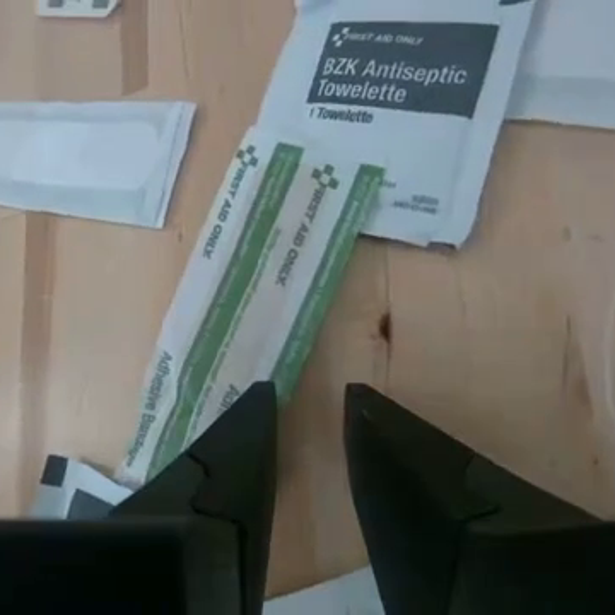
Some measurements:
(1) If the image were wrongly displayed as its mirror image, which way would one look from the plain white packet at column 70, row 159 to find the square antiseptic towelette packet at column 397, row 67, left or right? Format: JSON
Solution: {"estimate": "left"}
(2) Seen from the camera, does reaching the square antiseptic towelette packet at column 397, row 67 from its left put the hand between the plain white packet at column 70, row 159 and the square antiseptic towelette packet at column 397, row 67? Format: JSON
Solution: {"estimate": "yes"}
